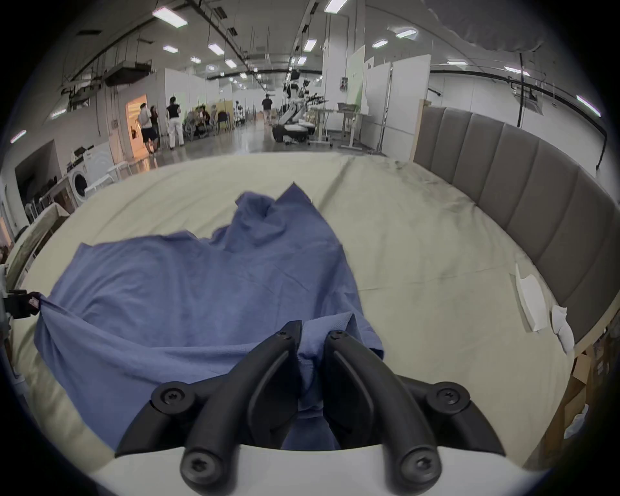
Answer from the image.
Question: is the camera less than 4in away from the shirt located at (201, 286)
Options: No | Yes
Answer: No

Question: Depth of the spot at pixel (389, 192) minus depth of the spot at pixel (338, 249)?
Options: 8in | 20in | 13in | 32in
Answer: 8in

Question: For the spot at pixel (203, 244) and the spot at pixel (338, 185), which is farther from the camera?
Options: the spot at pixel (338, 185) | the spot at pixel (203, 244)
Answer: the spot at pixel (338, 185)

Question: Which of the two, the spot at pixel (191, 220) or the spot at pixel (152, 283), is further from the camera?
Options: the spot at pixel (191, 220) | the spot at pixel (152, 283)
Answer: the spot at pixel (191, 220)

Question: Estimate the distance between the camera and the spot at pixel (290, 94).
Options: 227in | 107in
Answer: 107in

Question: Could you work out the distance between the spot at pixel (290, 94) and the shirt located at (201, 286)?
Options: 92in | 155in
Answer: 155in

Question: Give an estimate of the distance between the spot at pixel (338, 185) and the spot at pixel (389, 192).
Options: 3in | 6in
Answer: 6in

